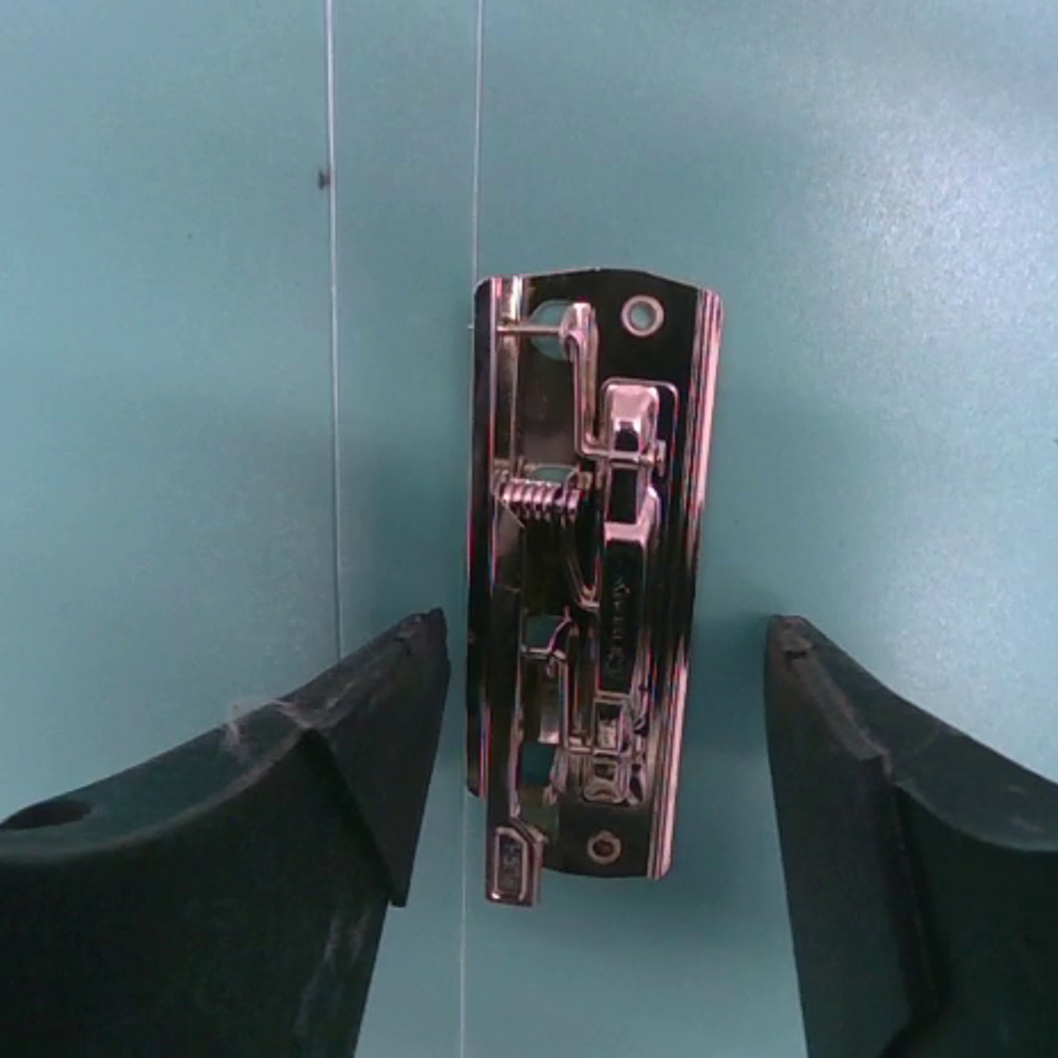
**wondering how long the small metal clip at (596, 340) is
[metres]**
0.098 metres

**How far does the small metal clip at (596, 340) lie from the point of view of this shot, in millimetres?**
141 millimetres

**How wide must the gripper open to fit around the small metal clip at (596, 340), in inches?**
1.4 inches

